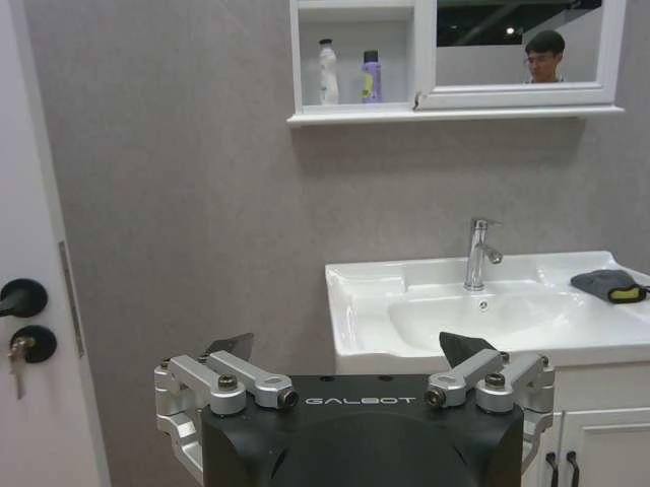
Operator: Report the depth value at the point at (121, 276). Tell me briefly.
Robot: The point at (121, 276) lies at roughly 106.2 cm from the camera.
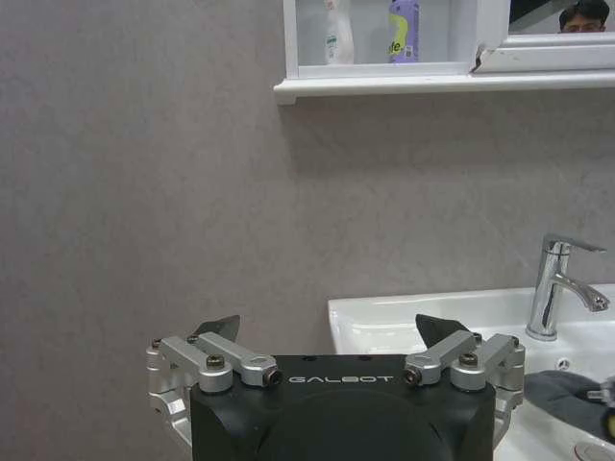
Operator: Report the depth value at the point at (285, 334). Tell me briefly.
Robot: The point at (285, 334) lies at roughly 74.9 cm from the camera.
